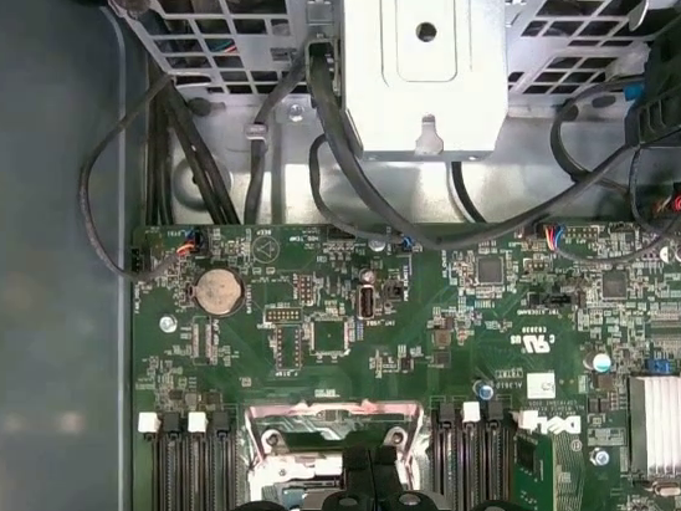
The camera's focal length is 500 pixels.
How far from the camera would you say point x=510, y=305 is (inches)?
Around 8.8 inches
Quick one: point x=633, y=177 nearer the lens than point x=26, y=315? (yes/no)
No
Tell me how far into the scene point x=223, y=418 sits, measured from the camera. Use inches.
Around 8.0 inches
